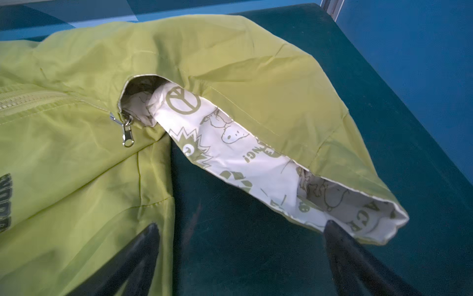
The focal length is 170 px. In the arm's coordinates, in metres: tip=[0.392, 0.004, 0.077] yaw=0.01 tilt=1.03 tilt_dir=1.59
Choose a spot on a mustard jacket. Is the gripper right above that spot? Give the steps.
Mustard jacket: at (230, 51)
Going straight down, the gripper lands at: (237, 237)
Offset right in the image ≈ -0.005 m
Offset up in the image ≈ 0.143 m
Image right, in the arm's axes = (cos(yaw), sin(yaw)) = (cos(0.01), sin(0.01)) = (1.000, 0.010)
Image up, in the arm's axes = (-sin(yaw), cos(yaw)) = (-0.010, 1.000)
Move = offset right × image right + offset up × image up = -0.005 × (1.000, 0.010) + 0.143 × (-0.010, 1.000) = (-0.006, 0.143) m
New position = tip + move = (0.392, 0.004) + (-0.006, 0.143) = (0.386, 0.147) m
Distance to move = √((-0.006)² + 0.143²) = 0.143 m
Lined up (within 0.02 m)? 0.143 ≥ 0.02, so no
